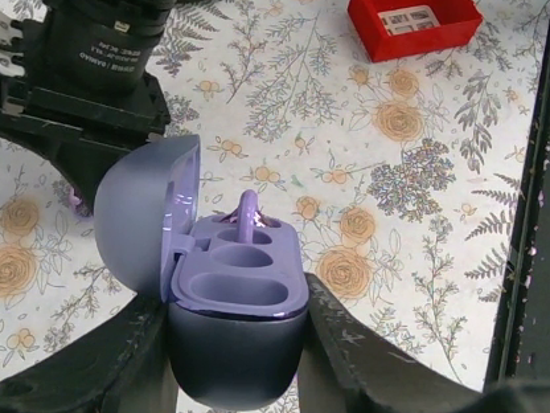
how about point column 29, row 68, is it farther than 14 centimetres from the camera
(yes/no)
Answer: yes
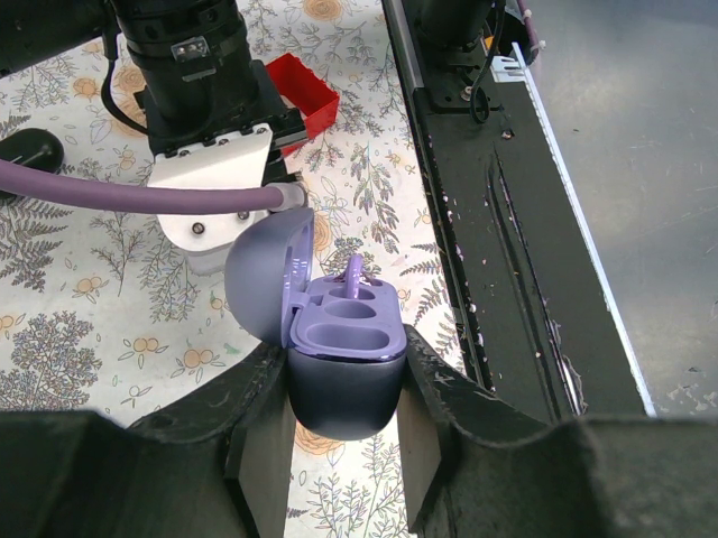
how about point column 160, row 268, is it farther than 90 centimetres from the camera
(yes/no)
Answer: no
